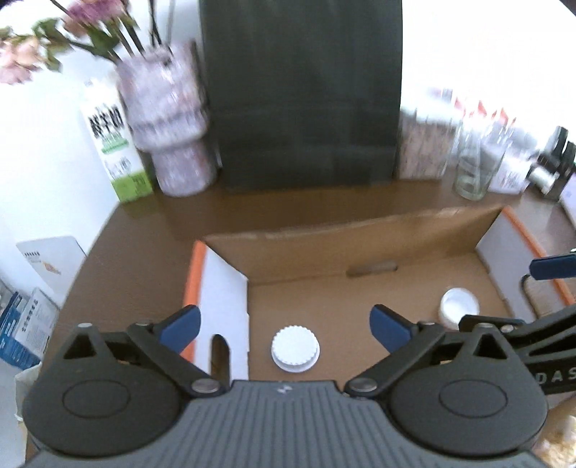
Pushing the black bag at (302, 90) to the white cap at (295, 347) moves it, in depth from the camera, closer
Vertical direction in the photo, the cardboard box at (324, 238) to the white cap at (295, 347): down.
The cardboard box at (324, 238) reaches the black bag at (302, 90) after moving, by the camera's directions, 13 millimeters left, 190 millimeters up and 62 millimeters forward.
